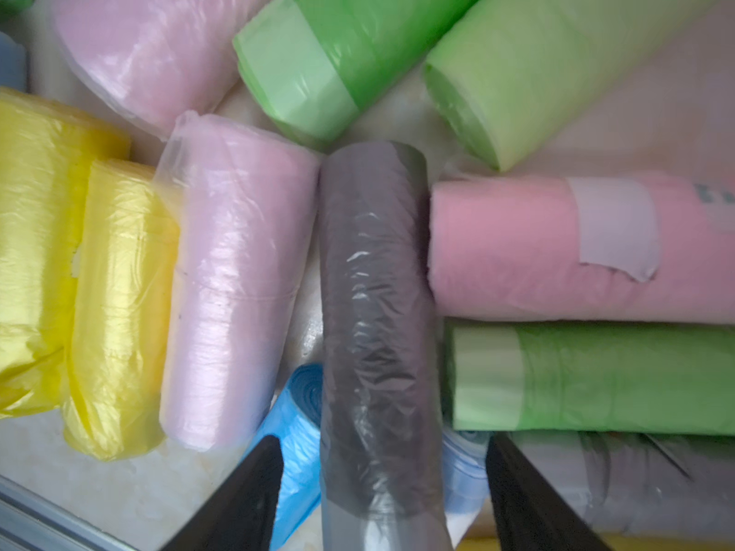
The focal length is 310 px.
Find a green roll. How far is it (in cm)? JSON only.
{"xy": [634, 376], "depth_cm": 11.7}
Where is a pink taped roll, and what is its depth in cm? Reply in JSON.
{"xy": [610, 248], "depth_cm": 10.1}
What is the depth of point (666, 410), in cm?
11.6
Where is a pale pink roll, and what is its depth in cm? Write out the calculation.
Location: (238, 286)
Endpoints: (186, 445), (249, 126)
Span in pixels = sqrt((249 - 186)**2 + (445 - 126)**2) = 325 px
True span ~ 13.0 cm
Depth = focal length * true span / span in pixels = 310 * 13.0 / 325 = 12.4 cm
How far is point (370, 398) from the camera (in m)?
0.10
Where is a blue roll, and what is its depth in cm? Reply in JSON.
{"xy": [295, 419], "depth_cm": 13.5}
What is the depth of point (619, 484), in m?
0.12
